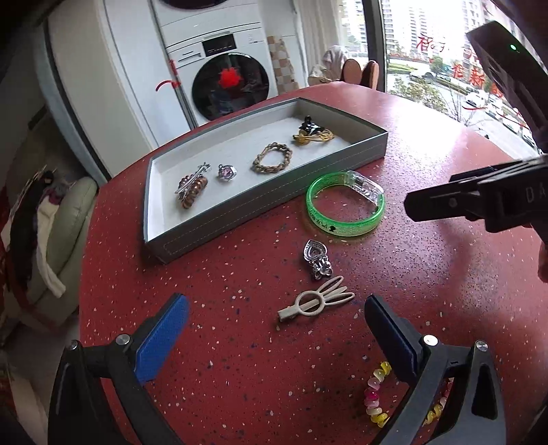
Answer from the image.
<question>What is the true 3D distance from the silver charm @ (317,258) to the beige hair clip @ (315,303)?
[A] 1.4 inches
[B] 4.1 inches
[C] 7.1 inches
[D] 2.4 inches</question>
<answer>A</answer>
<question>What is the true 3D distance from the red counter @ (240,394) to the grey tray @ (260,196)?
[A] 11.8 inches
[B] 6.3 inches
[C] 22.0 inches</question>
<answer>B</answer>
<question>What is the true 3D distance from the surface at (262,321) to the surface at (187,139)?
[A] 21.2 inches
[B] 12.0 inches</question>
<answer>B</answer>
<question>What is the true 3D distance from the surface at (265,258) to the surface at (349,127)?
[A] 9.0 inches
[B] 5.0 inches</question>
<answer>A</answer>
<question>What is the true 3D distance from the surface at (409,77) to the surface at (318,58)?
[A] 106.8 inches
[B] 270.3 inches
[C] 169.9 inches
[D] 430.0 inches</question>
<answer>C</answer>
<question>What's farther from the viewpoint: the silver charm @ (317,258) or the red counter @ (240,394)?
[A] the red counter
[B] the silver charm</question>
<answer>B</answer>
